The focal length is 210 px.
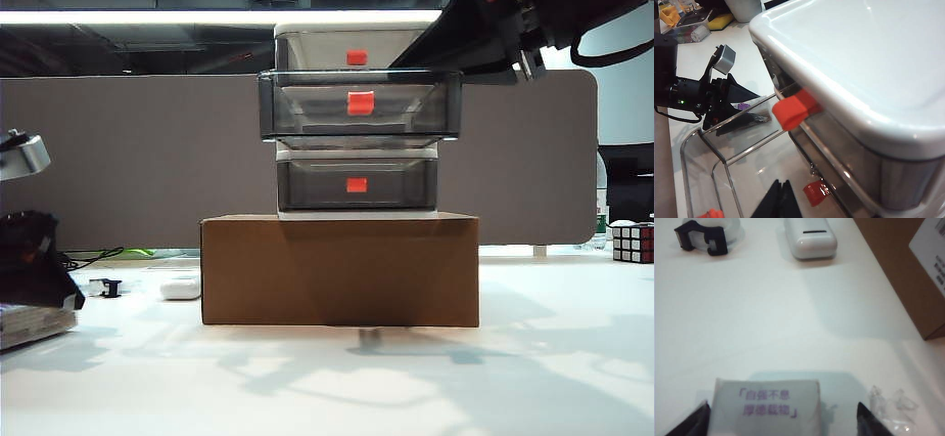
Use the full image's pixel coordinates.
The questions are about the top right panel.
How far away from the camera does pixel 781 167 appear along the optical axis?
0.343m

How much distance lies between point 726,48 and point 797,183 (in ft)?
0.794

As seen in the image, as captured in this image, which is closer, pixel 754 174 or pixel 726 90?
pixel 754 174

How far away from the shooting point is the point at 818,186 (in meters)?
0.295

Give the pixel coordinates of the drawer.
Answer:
[872,59]

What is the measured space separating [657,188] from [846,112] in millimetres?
431

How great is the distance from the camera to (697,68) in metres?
0.664

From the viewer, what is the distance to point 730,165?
1.206 ft

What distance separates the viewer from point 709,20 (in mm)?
895

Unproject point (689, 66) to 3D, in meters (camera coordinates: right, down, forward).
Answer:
(-0.376, -0.139, 0.692)

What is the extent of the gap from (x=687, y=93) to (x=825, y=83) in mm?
319

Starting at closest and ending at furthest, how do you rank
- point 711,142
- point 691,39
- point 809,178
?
point 809,178, point 711,142, point 691,39

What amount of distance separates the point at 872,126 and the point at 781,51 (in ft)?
0.193

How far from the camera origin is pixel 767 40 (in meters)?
0.110

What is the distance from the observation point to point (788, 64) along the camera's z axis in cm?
9.4

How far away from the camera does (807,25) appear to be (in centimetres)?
11.3

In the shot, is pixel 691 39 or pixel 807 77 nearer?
pixel 807 77

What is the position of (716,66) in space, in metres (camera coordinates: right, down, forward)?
(-0.132, -0.064, 0.322)
